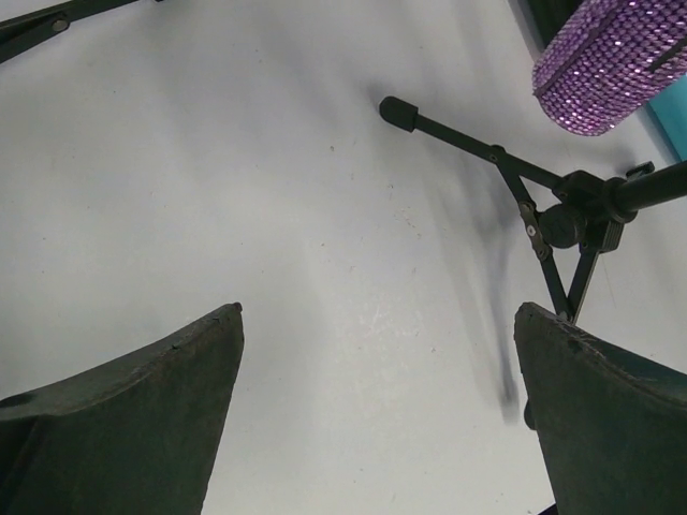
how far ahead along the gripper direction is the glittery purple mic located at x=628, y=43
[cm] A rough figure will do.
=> 5cm
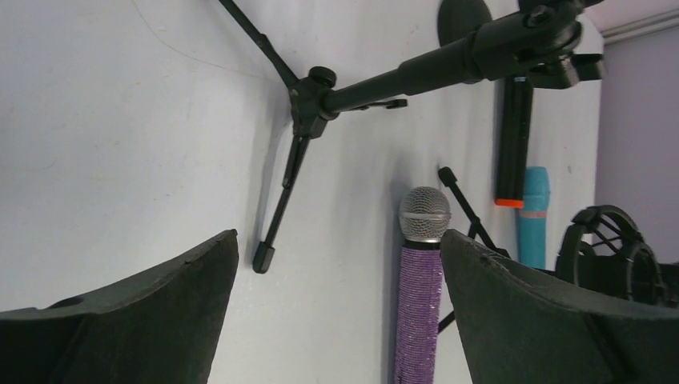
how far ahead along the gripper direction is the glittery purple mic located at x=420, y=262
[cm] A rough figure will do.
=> 8cm
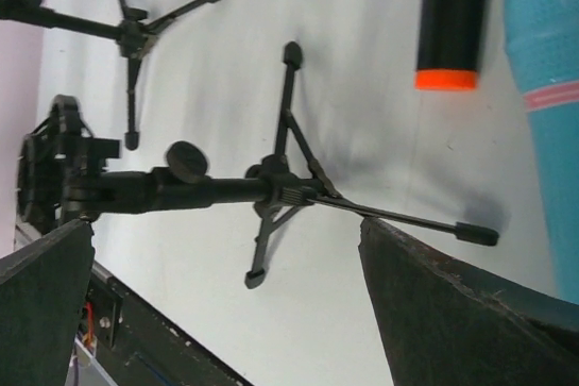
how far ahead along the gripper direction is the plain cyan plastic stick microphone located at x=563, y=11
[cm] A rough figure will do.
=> 10cm
